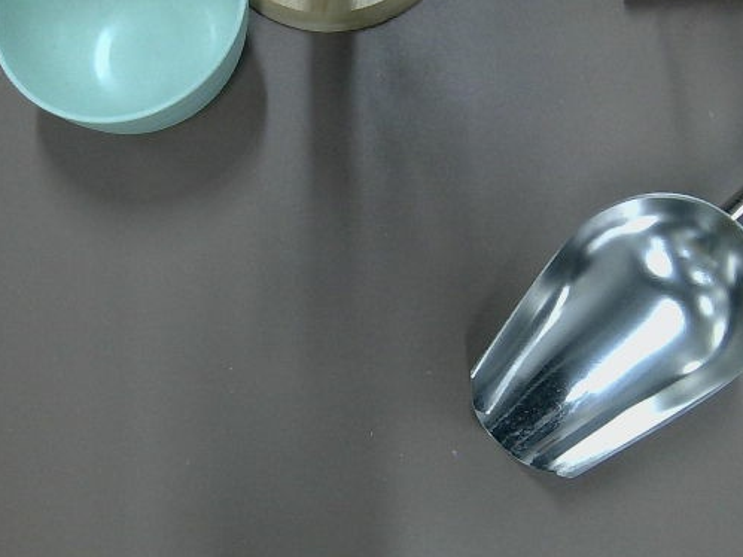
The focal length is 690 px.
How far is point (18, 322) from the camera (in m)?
0.39
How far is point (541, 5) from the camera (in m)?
0.39
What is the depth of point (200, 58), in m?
0.40
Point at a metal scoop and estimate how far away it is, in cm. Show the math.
Pixel: (646, 313)
Endpoints: (616, 206), (726, 383)
Span in pixels = √((726 - 616)² + (383 - 206)²) = 208 px
Real span ≈ 9.6 cm
Distance = focal length × real span / span in pixels = 690 × 9.6 / 208 = 31.8 cm
